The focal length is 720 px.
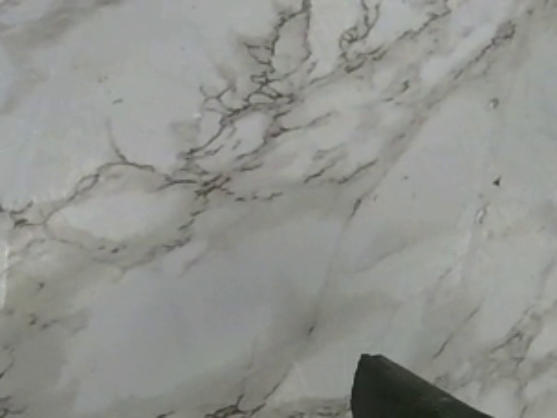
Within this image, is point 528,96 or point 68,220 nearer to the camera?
point 68,220

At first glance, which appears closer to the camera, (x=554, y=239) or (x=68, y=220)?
(x=68, y=220)

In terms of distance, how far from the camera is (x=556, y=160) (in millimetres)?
311

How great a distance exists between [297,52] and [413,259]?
0.095 m

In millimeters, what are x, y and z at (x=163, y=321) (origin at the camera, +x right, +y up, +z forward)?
(-46, -46, 286)

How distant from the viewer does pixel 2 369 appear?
275mm

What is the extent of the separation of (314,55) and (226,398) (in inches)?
5.59

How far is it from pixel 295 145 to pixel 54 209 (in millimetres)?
100

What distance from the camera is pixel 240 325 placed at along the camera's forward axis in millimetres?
290

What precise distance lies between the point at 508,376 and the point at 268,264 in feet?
0.360

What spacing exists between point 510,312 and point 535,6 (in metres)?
0.122

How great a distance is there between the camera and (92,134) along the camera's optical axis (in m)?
0.283

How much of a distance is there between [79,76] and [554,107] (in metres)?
0.190

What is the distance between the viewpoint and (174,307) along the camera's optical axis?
28.6 centimetres

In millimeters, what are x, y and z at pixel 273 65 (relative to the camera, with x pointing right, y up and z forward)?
(-3, 56, 295)

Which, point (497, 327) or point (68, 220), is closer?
point (68, 220)

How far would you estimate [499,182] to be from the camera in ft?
1.008

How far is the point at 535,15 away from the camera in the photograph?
311mm

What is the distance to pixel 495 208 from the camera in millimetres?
307

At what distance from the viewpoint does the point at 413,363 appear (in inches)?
11.85

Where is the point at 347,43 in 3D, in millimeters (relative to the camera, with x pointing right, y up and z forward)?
(26, 65, 299)
